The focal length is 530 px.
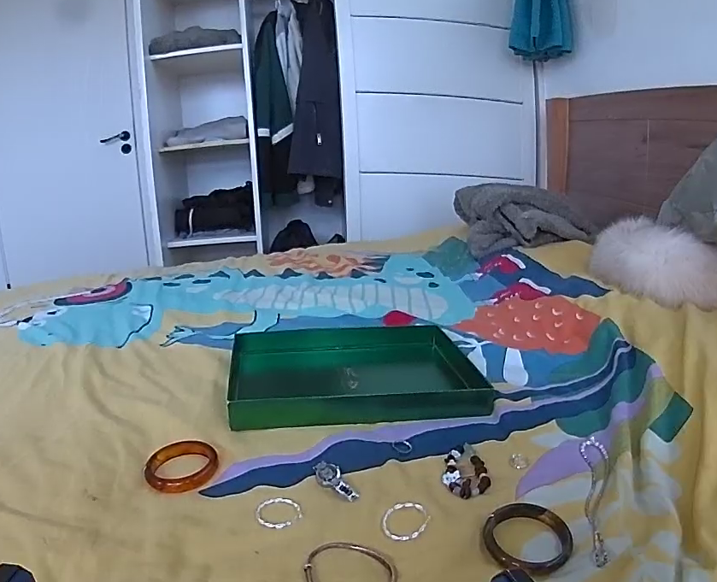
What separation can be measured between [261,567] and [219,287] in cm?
82.6

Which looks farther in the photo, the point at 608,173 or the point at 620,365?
the point at 608,173

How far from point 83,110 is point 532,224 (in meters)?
2.134

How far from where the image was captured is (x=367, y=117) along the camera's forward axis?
72.70 inches

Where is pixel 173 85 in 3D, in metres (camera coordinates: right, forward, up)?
(-0.752, 2.096, 0.937)

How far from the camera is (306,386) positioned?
648 mm

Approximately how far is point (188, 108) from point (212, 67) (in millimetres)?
281

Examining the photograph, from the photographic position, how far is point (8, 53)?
208.4cm

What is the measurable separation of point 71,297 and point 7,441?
2.389ft

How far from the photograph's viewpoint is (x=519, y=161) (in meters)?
1.934

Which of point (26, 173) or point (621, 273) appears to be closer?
point (621, 273)

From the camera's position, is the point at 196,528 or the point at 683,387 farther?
the point at 683,387

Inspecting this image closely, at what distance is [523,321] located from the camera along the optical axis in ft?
2.707

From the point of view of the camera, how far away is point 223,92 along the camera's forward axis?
7.488ft

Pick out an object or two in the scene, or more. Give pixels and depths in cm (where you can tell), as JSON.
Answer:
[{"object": "green tray", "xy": [357, 379], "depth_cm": 66.8}, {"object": "amber bangle", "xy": [182, 467]}, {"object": "beaded bracelet", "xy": [466, 475]}, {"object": "dark brown bangle", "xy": [528, 535]}, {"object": "thin gold bangle", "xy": [350, 576]}]

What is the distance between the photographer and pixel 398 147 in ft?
6.178

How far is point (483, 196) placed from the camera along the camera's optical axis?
4.074ft

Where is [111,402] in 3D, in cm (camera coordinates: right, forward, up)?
(-30.7, 59.5, -13.1)
